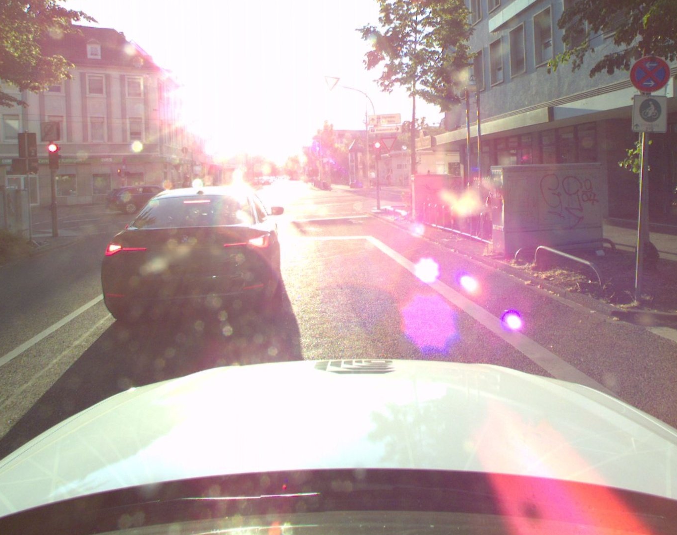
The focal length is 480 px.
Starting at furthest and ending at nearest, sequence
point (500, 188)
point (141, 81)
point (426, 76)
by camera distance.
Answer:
1. point (141, 81)
2. point (426, 76)
3. point (500, 188)

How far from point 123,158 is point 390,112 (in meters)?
25.1

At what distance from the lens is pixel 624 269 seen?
6.68 meters

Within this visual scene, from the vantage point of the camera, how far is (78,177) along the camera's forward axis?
38.0 meters

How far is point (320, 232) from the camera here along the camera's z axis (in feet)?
44.8

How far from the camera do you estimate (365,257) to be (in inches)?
365

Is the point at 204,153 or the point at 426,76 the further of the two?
the point at 204,153

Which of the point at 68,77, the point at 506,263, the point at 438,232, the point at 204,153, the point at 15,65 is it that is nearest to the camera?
the point at 506,263

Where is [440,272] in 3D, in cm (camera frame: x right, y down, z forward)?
(163, 5, 779)

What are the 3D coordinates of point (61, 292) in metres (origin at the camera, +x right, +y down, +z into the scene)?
(-3.99, 0.32, 7.19)

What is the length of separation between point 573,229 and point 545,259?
143cm

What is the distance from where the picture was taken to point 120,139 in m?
38.9

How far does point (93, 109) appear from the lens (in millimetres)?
37594

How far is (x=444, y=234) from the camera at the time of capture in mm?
11803

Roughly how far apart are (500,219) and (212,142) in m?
68.4

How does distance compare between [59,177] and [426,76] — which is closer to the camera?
[426,76]

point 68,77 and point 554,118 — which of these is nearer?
point 68,77

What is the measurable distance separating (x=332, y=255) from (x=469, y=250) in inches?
107

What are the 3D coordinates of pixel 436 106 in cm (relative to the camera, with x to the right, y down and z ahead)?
(375, -602, 1751)

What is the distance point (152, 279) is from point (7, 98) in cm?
1038

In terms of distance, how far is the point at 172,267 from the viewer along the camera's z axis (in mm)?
4763

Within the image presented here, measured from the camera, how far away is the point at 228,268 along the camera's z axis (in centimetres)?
485

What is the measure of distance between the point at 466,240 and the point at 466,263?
90.0 inches
